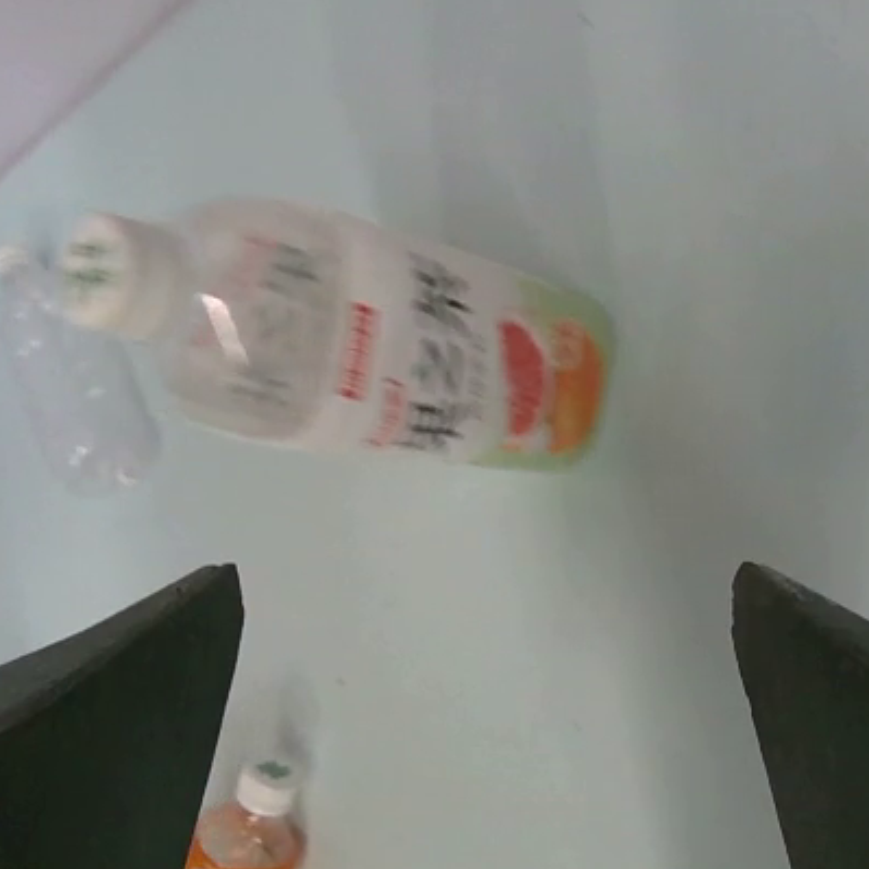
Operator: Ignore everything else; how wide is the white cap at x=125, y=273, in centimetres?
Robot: Around 3.2 centimetres across.
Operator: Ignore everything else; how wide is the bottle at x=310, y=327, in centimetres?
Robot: Around 6.8 centimetres across.
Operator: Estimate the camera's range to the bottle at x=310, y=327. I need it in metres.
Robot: It's 0.234 metres away.
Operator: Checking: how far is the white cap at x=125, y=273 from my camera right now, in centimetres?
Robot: 20.5 centimetres.
